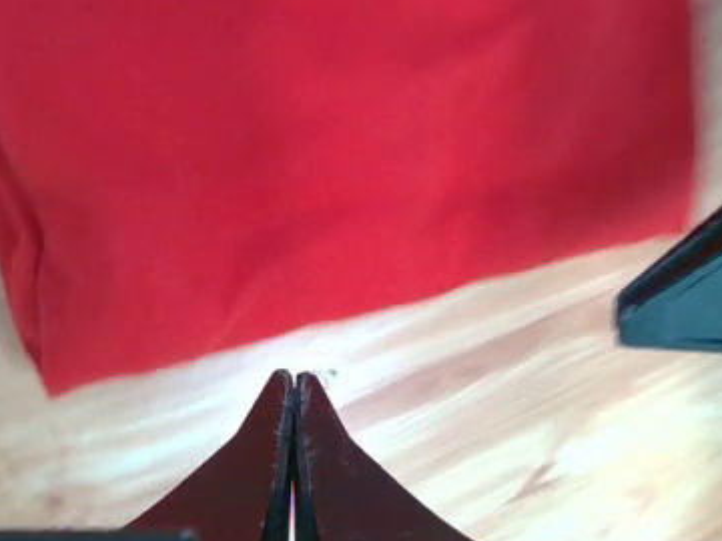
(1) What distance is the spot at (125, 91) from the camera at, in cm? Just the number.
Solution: 21.7
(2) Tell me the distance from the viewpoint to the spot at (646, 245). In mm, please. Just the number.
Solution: 335
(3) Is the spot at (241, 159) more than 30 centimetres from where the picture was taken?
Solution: nope
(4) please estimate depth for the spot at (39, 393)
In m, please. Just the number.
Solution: 0.232
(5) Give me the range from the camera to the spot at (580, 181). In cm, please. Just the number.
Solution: 29.9
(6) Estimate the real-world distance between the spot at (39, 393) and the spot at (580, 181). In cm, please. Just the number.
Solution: 20.5
